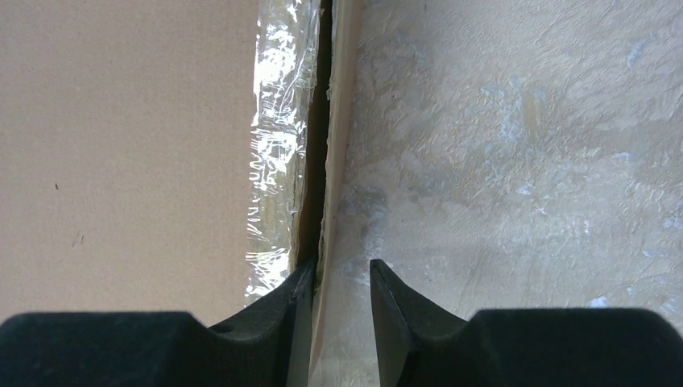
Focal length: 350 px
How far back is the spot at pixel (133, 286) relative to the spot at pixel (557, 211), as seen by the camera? Roughly 0.077 m
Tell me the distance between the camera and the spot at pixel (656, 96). Roughly 0.142 m
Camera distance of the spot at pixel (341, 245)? Roughly 0.194 m
